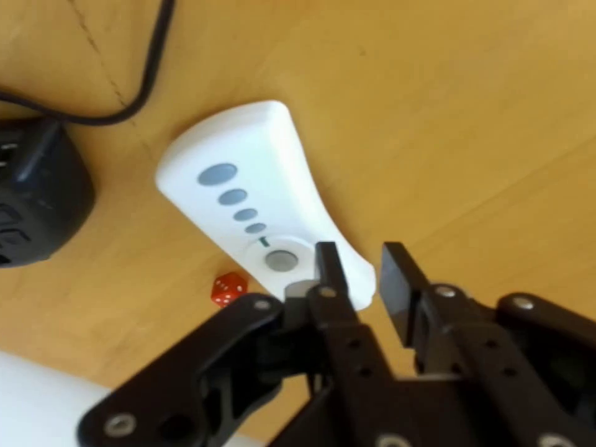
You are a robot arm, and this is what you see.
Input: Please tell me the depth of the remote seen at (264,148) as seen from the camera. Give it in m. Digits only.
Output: 0.17
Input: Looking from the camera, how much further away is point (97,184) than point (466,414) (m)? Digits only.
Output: 0.13
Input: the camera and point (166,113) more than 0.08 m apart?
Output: yes
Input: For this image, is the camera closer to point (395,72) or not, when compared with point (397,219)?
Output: yes
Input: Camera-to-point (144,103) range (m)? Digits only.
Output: 0.19
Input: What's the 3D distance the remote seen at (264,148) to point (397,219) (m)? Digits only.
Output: 0.09
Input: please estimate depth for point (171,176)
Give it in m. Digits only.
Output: 0.18
